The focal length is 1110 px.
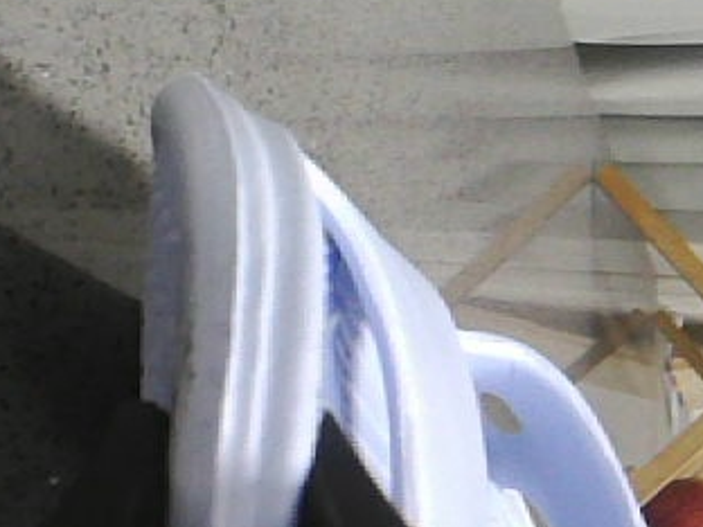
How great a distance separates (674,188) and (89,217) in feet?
3.118

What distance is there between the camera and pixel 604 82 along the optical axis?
3.076ft

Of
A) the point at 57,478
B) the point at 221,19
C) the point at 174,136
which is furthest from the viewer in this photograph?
the point at 221,19

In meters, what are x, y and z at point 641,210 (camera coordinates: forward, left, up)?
(0.919, -0.229, 0.044)

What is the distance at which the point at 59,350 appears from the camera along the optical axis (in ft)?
0.775

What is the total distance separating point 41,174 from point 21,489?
6.5cm

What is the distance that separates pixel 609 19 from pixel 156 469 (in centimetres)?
73.9

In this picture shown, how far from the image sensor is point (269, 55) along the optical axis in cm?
32.8

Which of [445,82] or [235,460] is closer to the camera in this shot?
[235,460]

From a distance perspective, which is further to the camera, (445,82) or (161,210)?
(445,82)

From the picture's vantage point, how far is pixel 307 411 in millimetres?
99

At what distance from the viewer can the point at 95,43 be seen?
0.791ft

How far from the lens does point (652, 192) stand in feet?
3.721

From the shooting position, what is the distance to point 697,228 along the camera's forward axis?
1.196m

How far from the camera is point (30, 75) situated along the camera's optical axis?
0.719ft

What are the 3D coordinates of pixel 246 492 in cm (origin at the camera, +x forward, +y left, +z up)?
(9.4, 0.9, -1.9)

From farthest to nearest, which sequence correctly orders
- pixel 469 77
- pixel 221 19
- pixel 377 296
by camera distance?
pixel 469 77, pixel 221 19, pixel 377 296

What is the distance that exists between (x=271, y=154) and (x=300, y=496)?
35mm

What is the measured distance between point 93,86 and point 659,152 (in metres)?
0.880

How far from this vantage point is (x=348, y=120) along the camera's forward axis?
394 millimetres

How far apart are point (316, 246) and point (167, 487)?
2.8cm

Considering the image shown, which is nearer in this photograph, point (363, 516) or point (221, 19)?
point (363, 516)

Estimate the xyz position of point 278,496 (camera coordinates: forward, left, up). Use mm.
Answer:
(95, 6, -20)
